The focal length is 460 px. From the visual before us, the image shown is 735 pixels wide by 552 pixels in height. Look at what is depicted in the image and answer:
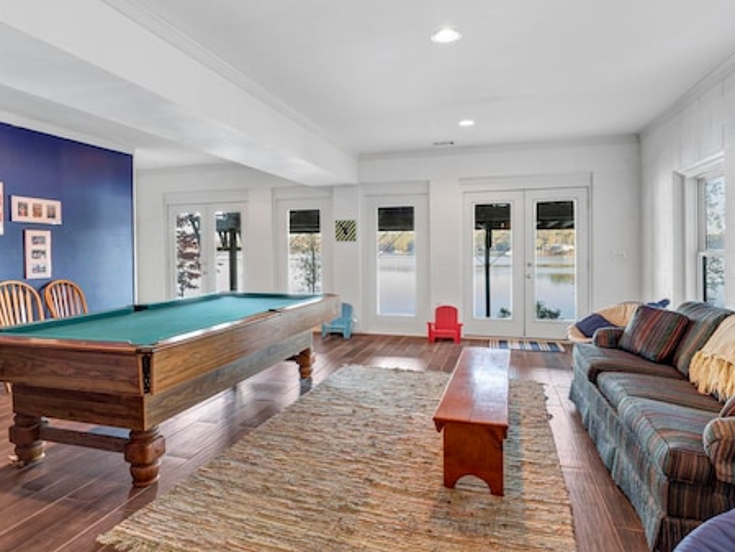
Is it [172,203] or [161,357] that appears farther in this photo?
[172,203]

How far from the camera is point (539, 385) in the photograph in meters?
4.33

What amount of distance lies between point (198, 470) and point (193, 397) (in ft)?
1.36

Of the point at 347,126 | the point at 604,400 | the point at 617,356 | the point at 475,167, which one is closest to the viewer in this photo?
the point at 604,400

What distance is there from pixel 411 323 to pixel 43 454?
4.80 meters

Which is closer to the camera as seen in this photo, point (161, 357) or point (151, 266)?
point (161, 357)

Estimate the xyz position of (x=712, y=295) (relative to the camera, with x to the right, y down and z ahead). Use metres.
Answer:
(3.21, 0.18, 4.36)

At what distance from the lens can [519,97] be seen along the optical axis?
429 centimetres

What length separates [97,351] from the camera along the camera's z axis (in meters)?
2.30

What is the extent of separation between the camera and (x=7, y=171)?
4.58m

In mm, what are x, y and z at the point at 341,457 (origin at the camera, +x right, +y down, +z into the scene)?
(-161, 1093, 2845)

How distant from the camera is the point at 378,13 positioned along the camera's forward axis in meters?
2.70

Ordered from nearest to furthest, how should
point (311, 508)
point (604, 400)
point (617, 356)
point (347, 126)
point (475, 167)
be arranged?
1. point (311, 508)
2. point (604, 400)
3. point (617, 356)
4. point (347, 126)
5. point (475, 167)

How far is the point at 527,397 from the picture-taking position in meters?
4.00

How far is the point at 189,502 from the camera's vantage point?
236 centimetres

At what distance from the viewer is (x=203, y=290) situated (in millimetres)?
7615

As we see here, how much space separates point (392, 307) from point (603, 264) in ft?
9.55

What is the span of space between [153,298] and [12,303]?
345 cm

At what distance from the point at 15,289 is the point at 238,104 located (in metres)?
3.05

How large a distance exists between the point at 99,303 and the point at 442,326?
4.46 metres

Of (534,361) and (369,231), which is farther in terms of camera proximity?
(369,231)

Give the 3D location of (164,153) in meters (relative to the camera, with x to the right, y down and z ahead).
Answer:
(-2.87, -1.74, 6.42)

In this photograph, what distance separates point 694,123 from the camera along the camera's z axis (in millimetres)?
4140
